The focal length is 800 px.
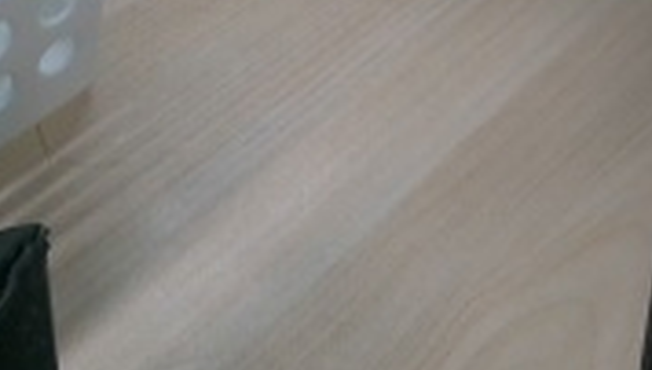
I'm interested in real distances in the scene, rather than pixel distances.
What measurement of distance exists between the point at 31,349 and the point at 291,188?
0.103m

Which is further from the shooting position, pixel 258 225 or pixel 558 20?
pixel 558 20

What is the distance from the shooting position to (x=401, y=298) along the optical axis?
6.83 inches

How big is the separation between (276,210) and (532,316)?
62 mm

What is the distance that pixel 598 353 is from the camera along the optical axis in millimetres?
180

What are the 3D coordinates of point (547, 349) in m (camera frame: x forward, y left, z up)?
(0.177, -0.049, -0.036)

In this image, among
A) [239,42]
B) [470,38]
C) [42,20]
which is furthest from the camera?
[470,38]

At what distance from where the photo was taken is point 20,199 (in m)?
0.161

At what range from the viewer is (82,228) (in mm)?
161

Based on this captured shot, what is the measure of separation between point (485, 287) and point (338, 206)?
1.48 inches

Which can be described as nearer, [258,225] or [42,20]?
[42,20]

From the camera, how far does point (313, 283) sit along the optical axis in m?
0.169

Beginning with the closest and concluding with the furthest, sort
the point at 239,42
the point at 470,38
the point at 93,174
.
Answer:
the point at 93,174
the point at 239,42
the point at 470,38

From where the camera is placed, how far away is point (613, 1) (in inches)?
9.62

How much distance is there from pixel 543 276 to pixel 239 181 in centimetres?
7.4

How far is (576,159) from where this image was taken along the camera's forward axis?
208 mm

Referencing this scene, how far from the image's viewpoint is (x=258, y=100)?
0.190 meters

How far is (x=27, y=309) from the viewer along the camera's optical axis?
0.260ft

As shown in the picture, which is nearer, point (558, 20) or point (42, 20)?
point (42, 20)

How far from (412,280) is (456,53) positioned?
0.071 meters

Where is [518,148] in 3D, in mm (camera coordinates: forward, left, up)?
(204, -48, 9)

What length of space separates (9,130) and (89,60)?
0.073 ft

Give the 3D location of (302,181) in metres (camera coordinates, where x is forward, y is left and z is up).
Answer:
(0.182, 0.006, 0.001)
